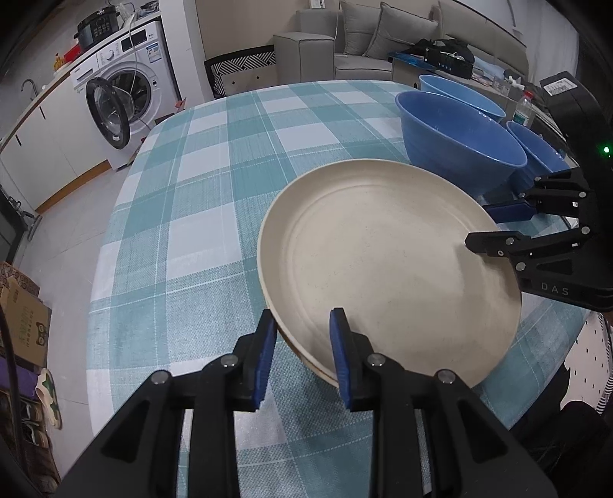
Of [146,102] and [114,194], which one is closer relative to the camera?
[146,102]

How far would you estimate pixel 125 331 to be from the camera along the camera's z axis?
0.522 feet

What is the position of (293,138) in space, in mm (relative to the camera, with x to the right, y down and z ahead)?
(-17, -165, 305)

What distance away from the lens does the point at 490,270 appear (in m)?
0.151

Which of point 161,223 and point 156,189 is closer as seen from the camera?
point 161,223

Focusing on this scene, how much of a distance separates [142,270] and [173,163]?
18.6 centimetres

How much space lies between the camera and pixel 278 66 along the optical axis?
1.287m

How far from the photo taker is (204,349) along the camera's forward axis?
15.5 centimetres

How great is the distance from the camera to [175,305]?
174 millimetres

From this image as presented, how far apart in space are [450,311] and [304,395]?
120mm

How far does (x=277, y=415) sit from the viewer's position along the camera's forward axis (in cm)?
12.9

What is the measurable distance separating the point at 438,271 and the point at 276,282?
12.5cm

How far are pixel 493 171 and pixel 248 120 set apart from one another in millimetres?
374

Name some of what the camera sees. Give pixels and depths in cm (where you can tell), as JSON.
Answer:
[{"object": "wide cream plate", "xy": [383, 249], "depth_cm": 17.5}, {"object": "washing machine", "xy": [122, 103]}, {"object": "round table", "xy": [191, 229], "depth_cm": 21.9}, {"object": "grey sofa", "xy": [383, 30]}]

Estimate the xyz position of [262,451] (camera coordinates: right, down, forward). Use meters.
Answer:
(-0.029, 0.130, 0.114)

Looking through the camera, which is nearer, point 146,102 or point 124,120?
point 124,120

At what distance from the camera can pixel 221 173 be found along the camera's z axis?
267 mm

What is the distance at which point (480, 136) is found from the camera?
8.80 inches
